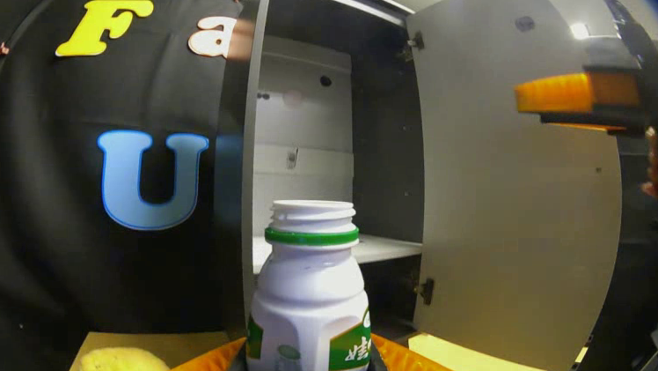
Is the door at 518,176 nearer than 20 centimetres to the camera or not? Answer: no
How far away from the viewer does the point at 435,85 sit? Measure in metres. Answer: 0.50 metres
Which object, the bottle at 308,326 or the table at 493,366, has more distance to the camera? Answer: the table
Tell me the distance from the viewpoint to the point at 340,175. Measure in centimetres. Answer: 75 centimetres
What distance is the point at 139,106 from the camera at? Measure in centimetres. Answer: 62 centimetres
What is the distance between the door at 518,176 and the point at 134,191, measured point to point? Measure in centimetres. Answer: 83 centimetres
